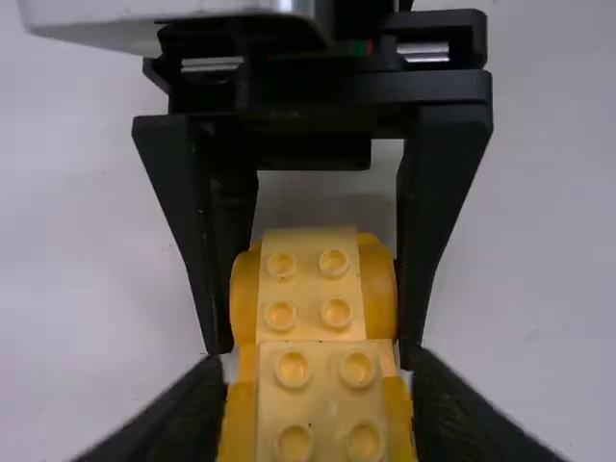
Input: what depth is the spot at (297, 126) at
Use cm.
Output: around 11.5 centimetres
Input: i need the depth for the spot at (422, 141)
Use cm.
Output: around 9.6 centimetres
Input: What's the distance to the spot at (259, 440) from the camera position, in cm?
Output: around 8.2 centimetres
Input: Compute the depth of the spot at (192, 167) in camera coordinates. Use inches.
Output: around 4.2 inches
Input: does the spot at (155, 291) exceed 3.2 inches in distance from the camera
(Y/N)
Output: Y
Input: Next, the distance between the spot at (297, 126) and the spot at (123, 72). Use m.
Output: around 0.195 metres
